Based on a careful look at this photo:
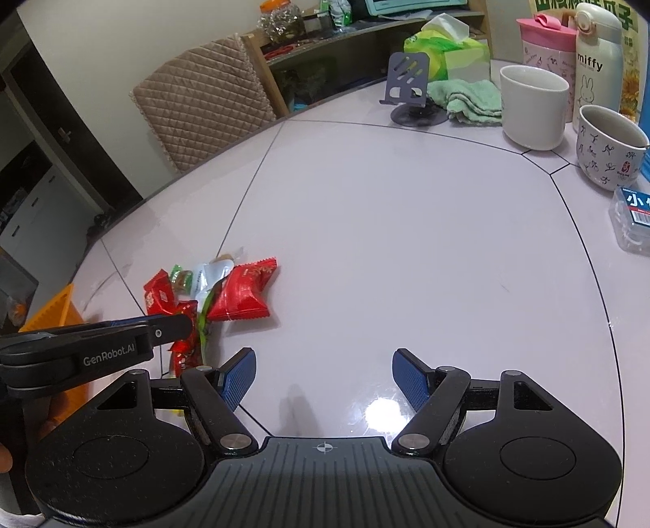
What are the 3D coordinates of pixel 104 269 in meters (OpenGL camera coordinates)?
(-0.376, 0.019, -0.417)

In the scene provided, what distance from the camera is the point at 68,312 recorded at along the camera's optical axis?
0.28 meters

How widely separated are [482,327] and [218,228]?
1.016ft

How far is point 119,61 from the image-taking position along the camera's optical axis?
758 millimetres

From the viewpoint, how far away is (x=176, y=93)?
81.6 cm

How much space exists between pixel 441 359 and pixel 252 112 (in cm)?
106.0

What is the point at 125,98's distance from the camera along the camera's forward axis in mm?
892

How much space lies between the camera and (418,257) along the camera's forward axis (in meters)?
0.24

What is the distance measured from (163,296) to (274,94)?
828 millimetres

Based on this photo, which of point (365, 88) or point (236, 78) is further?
point (236, 78)

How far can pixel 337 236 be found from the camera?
0.28 meters

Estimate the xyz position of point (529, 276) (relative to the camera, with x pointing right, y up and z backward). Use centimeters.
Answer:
(16.0, 0.3, -19.9)

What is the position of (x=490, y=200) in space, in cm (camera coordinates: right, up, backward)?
(15.7, 7.6, -25.2)

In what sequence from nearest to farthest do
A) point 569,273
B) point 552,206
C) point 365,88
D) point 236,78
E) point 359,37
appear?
1. point 569,273
2. point 552,206
3. point 365,88
4. point 236,78
5. point 359,37

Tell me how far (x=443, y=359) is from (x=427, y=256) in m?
0.09

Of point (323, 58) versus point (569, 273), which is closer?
point (569, 273)

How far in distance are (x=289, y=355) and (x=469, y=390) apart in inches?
6.54

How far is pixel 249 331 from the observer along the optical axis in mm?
253

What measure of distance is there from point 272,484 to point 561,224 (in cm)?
29.2

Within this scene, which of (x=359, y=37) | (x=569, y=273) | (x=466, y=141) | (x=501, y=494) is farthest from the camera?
(x=359, y=37)

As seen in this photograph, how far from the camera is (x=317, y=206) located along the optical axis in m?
0.32

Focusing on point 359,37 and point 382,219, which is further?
point 359,37

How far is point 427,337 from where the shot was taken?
0.20 m
